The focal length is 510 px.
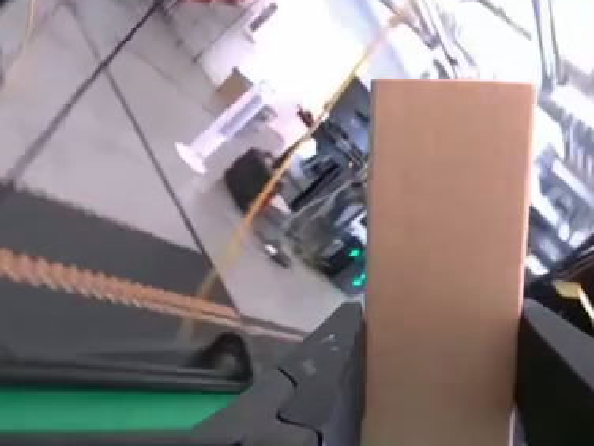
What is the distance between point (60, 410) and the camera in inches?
16.45

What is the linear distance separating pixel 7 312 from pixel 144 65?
3781 mm

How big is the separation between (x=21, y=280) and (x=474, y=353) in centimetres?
199.6

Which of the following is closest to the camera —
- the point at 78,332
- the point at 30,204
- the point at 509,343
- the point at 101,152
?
the point at 509,343

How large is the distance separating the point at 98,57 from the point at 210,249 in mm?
1980

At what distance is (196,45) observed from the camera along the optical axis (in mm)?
5794

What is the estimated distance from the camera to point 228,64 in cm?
563.3

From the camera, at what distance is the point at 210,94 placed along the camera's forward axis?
5.596 m

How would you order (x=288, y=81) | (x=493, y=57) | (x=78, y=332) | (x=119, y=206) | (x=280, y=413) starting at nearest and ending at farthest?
1. (x=280, y=413)
2. (x=78, y=332)
3. (x=119, y=206)
4. (x=493, y=57)
5. (x=288, y=81)

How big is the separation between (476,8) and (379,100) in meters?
5.116

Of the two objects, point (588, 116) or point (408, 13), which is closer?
point (588, 116)

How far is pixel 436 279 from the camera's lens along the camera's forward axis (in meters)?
0.092

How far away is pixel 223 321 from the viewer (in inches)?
106.70

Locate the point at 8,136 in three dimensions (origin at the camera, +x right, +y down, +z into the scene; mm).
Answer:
(-1249, -376, 2499)

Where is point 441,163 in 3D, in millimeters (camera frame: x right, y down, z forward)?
(26, -11, 91)

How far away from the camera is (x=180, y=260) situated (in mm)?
2835

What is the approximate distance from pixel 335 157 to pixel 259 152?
26.78 inches

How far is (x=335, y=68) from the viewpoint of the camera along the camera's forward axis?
5.178 meters

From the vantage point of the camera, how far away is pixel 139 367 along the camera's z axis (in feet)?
1.638

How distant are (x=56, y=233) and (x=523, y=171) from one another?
2.337 m

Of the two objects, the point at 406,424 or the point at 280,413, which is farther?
the point at 406,424

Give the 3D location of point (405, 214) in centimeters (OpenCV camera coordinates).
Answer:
(2.0, -0.2, 9.2)

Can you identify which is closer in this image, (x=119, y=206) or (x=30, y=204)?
(x=30, y=204)
